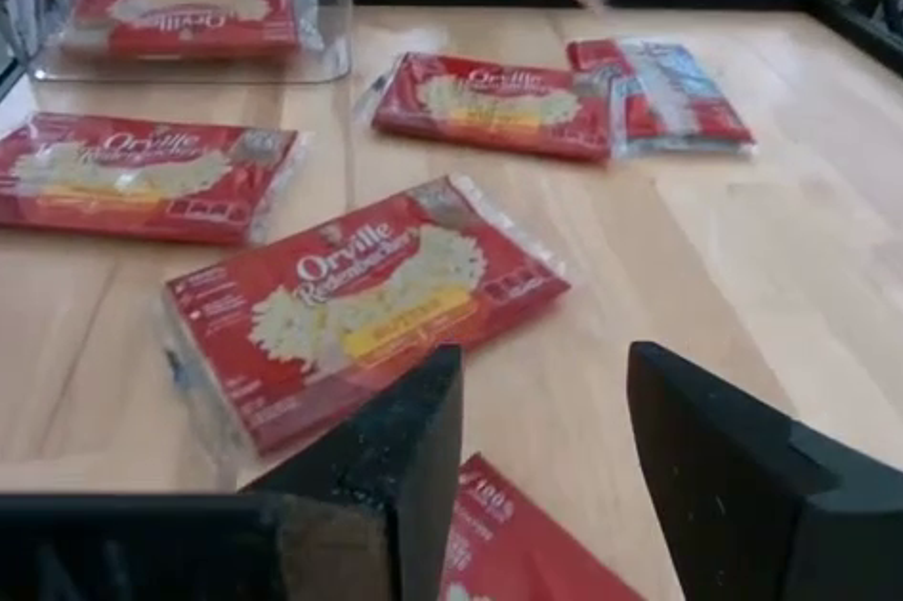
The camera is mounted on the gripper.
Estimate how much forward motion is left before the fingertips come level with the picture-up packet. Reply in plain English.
The forward distance from the fingertips along the gripper's pointing direction to the picture-up packet is 6 inches.
